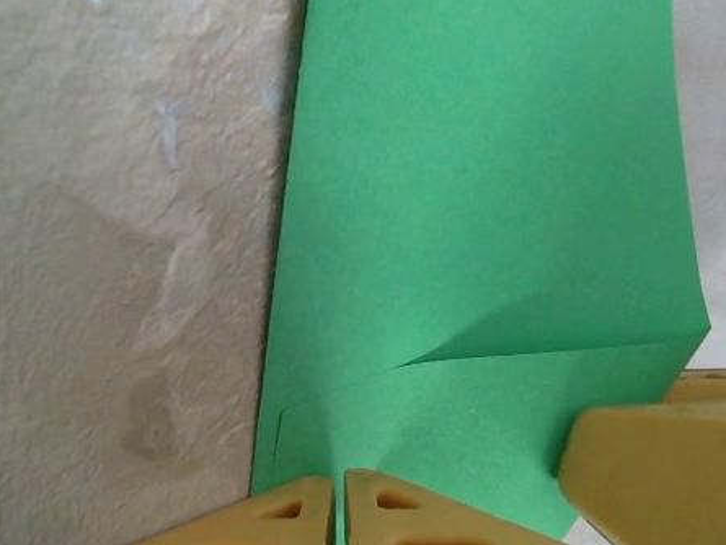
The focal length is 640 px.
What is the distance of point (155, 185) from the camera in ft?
0.196

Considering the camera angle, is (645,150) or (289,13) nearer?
(289,13)

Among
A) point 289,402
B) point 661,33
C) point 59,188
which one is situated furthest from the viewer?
point 661,33

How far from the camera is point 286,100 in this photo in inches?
2.72

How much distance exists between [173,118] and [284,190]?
0.054ft

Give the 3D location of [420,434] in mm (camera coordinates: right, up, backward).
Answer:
(9, -26, -103)

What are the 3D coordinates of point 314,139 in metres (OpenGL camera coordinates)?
(-0.006, 0.015, -0.073)

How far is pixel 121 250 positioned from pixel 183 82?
1.7 cm

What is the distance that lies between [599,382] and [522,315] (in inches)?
0.98

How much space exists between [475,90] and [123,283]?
56 millimetres

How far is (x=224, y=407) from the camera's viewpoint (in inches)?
2.93

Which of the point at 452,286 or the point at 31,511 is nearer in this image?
the point at 31,511

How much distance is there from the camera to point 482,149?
0.095 metres

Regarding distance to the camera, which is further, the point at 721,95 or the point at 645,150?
the point at 721,95

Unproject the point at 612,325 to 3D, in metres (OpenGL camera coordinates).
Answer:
(0.050, -0.011, -0.129)

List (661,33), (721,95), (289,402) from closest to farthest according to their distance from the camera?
(289,402), (661,33), (721,95)

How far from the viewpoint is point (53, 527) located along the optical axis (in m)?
0.061

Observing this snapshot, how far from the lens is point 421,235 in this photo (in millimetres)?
91

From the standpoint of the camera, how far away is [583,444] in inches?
4.42

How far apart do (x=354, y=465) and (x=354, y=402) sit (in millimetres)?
11

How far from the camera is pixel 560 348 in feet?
0.405

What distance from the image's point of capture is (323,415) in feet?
0.284

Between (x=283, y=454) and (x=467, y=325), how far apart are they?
3.8 cm
